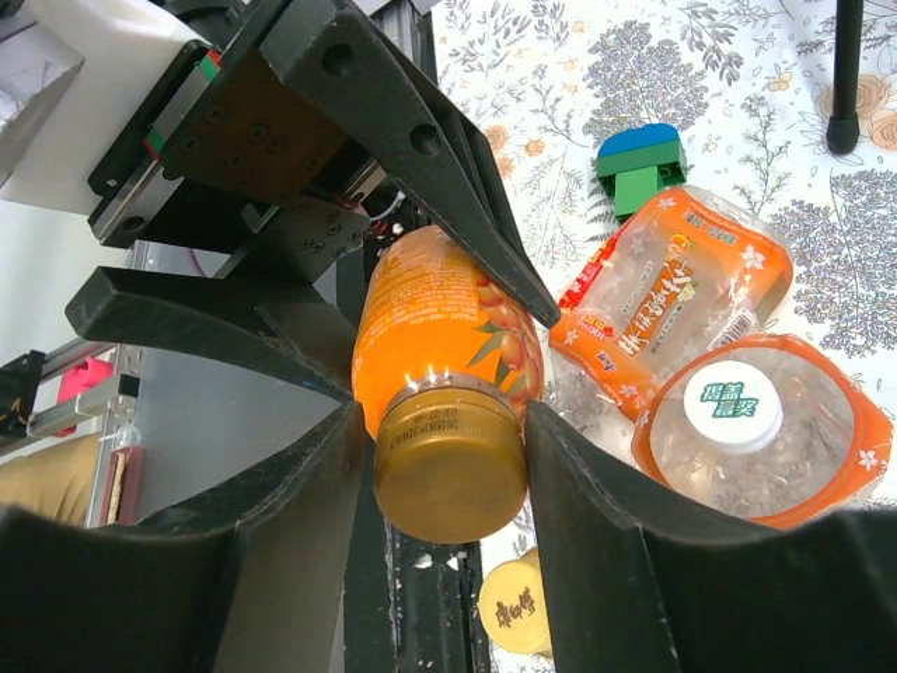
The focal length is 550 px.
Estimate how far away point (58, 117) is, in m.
0.125
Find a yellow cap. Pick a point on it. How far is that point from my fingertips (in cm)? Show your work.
Where the fingertips would meet: at (443, 413), depth: about 14.9 cm
Yellow cap: at (450, 484), depth: about 13.6 cm
Ahead = object depth - fingertip depth = 13.6 - 14.9 = -1.3 cm
Right of the fingertips: about 0.2 cm
Down from the fingertips: about 1.6 cm
Distance = sqrt(ahead^2 + right^2 + down^2) = sqrt((-1.3)^2 + 0.2^2 + 1.6^2) = 2.1 cm
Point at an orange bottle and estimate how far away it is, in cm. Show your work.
Location: (446, 363)
Opposite edges: (352, 371), (530, 399)
Apparent span = sqrt((530 - 352)^2 + (399 - 371)^2) = 180 px
Physical span: about 5.4 cm
Depth = focal length * physical span / apparent span = 550 * 5.4 / 180 = 16.5 cm
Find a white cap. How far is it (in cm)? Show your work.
Location: (733, 405)
Opposite edges: (704, 436), (764, 375)
Apparent span = sqrt((764 - 704)^2 + (436 - 375)^2) = 86 px
Physical span: about 2.8 cm
Depth = focal length * physical span / apparent span = 550 * 2.8 / 86 = 17.9 cm
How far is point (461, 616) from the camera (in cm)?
42.6
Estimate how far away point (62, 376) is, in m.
0.919
